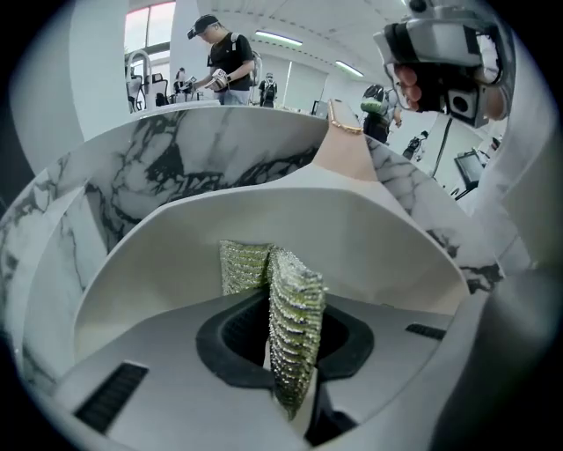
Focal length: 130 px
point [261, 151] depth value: 15.1 centimetres
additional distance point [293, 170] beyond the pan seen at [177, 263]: 11.2 centimetres
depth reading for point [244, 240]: 8.6 centimetres
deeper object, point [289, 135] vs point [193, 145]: point [289, 135]
